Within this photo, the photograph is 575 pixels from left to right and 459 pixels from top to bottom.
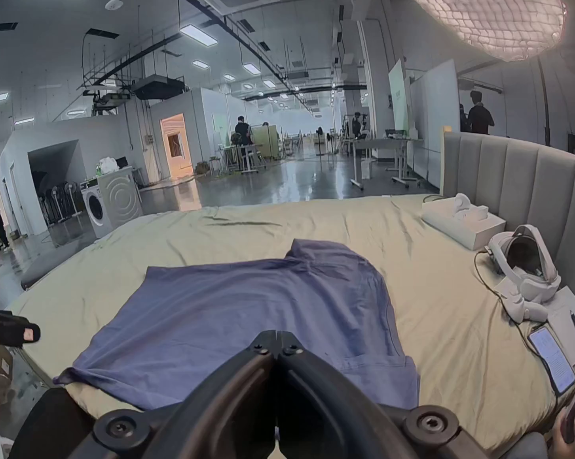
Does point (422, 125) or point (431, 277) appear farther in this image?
point (422, 125)

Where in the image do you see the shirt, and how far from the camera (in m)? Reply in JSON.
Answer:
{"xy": [243, 318], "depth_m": 0.437}

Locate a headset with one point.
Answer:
(522, 268)

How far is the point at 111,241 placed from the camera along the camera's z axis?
97.6 centimetres

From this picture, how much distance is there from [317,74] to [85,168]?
304.40 inches

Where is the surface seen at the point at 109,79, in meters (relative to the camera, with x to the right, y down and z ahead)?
(-5.331, -4.728, 4.438)

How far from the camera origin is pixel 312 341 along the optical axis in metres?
0.368

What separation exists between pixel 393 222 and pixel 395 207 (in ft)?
0.584

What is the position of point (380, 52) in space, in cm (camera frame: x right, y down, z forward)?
(251.5, -465.8, 442.3)

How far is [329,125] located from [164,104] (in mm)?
5577

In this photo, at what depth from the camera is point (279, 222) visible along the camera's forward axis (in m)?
0.927

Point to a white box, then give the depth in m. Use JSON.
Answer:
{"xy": [465, 222], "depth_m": 0.607}

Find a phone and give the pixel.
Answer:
[550, 358]

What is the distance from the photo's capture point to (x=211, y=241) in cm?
81.8

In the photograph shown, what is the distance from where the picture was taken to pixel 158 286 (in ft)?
1.822

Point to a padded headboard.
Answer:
[550, 190]

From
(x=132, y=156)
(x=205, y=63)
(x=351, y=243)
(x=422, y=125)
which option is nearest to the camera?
(x=351, y=243)

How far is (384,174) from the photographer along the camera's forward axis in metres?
4.042

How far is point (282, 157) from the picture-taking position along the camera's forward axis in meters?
6.662

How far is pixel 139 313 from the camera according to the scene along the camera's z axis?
1.473 feet

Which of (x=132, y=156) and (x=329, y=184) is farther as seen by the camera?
(x=132, y=156)

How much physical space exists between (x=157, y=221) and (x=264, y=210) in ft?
2.149
